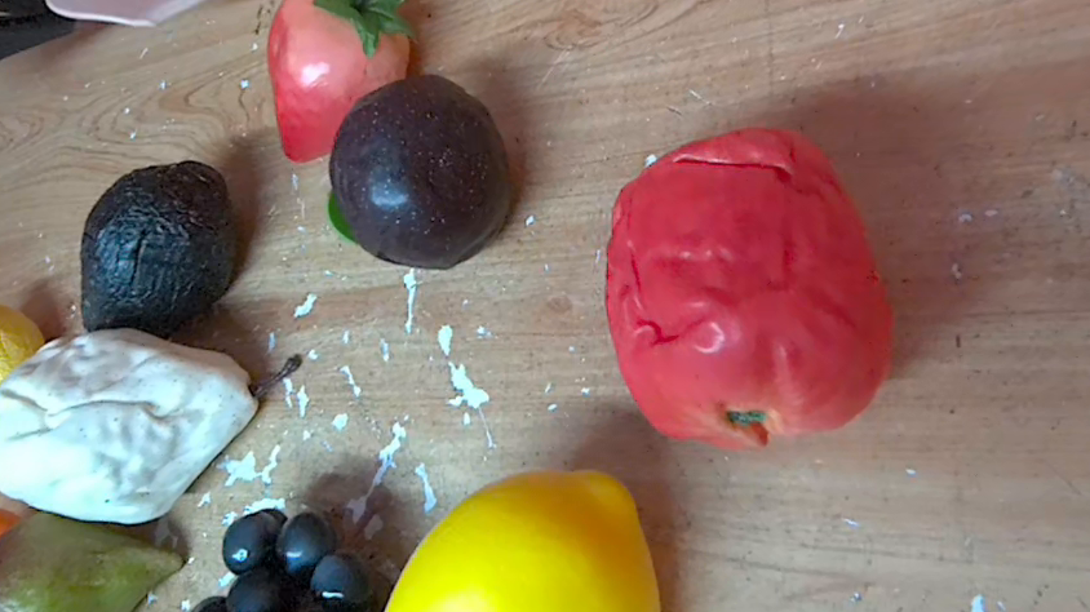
A gripper closing on the red wrinkled fruit at (749, 309) needs an opening of about 0.065 meters.
From the lens, the red wrinkled fruit at (749, 309) is about 0.189 meters away.
